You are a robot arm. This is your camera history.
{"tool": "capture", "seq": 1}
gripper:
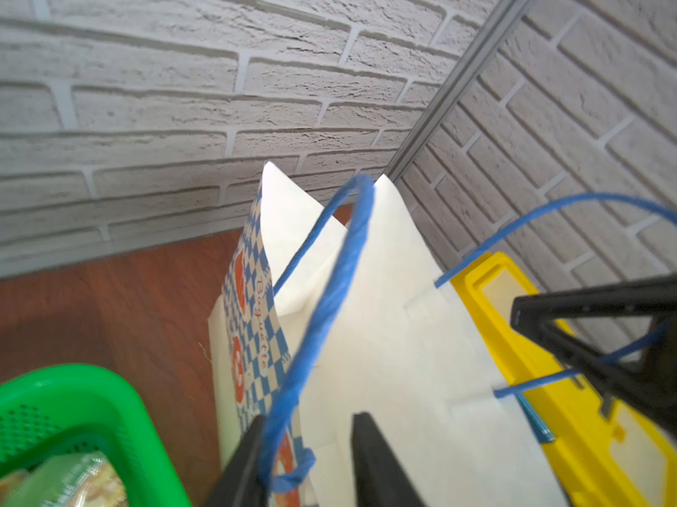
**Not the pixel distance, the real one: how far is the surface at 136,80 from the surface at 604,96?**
59.5cm

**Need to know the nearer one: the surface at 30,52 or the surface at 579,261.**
The surface at 30,52

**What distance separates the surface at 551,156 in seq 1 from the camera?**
49.1cm

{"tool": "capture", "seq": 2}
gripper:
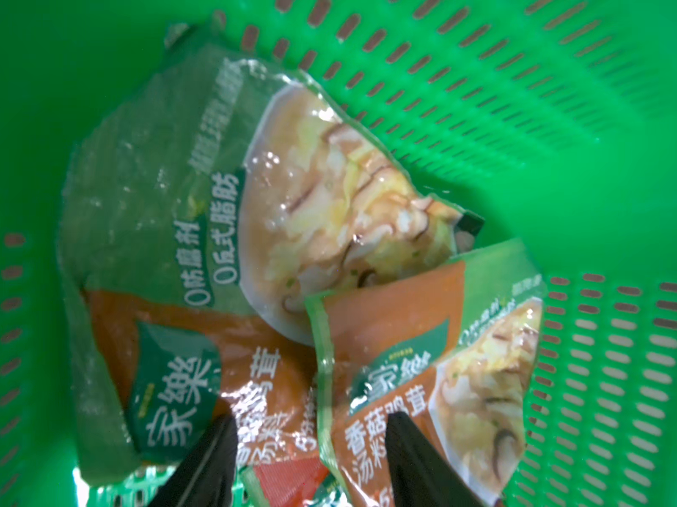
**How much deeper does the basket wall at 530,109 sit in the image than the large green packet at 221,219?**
2.3cm

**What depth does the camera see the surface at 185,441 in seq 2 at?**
7.8cm

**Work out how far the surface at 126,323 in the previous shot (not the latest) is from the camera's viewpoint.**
33.8cm

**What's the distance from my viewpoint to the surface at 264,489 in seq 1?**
6.2cm

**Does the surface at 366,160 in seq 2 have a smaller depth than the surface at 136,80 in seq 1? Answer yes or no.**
Yes

